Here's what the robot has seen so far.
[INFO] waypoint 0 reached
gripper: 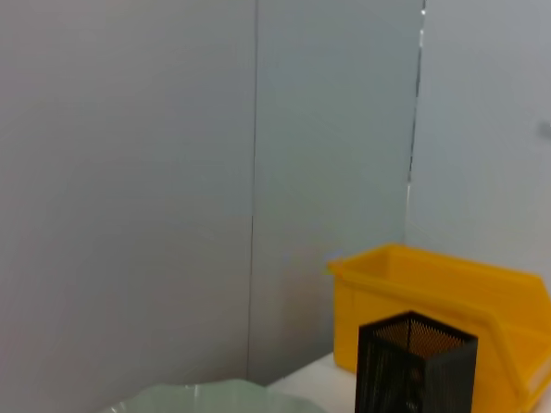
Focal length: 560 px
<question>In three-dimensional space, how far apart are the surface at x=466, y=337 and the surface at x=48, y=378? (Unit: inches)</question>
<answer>about 13.5 inches</answer>
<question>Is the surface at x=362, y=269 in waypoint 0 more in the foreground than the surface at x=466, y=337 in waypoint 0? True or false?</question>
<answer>false</answer>
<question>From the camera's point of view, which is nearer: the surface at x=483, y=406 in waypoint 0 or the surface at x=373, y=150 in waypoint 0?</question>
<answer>the surface at x=483, y=406 in waypoint 0</answer>
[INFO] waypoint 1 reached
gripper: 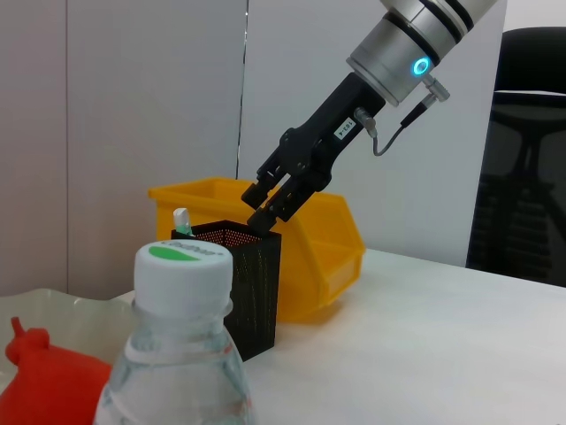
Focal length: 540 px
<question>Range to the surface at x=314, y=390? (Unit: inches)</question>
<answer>about 17.2 inches</answer>
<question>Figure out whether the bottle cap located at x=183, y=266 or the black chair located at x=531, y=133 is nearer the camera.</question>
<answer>the bottle cap</answer>
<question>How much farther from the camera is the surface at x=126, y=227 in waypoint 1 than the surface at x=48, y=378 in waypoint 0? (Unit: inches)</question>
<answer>9.0 inches</answer>
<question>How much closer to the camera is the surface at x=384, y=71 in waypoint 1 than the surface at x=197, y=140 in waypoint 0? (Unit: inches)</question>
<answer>5.6 inches</answer>
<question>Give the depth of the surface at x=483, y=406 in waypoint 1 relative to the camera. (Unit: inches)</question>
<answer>about 17.1 inches</answer>
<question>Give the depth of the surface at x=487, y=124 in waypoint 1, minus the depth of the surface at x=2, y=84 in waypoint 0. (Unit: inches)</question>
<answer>16.3 inches</answer>
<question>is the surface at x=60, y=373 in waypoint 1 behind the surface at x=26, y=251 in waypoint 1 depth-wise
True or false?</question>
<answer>false</answer>
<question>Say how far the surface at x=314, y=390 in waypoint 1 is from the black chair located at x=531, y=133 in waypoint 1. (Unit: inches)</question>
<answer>about 56.7 inches</answer>
